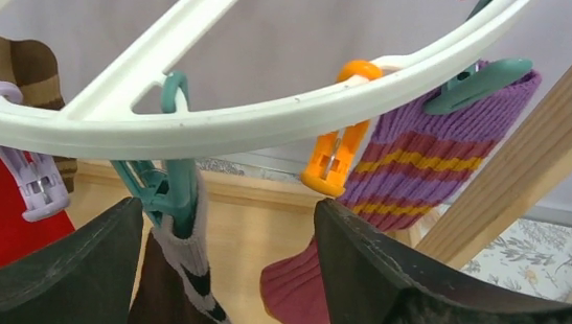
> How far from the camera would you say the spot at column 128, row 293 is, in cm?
Roughly 12.6 cm.
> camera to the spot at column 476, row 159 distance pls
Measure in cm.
Close to 25.2 cm.
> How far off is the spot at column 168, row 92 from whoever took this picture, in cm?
About 12.9 cm.
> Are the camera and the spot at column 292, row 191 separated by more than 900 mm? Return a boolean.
false
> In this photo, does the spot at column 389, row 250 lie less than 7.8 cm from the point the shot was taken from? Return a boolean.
false
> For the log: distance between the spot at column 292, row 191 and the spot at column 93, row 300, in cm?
They're about 51.0 cm apart.
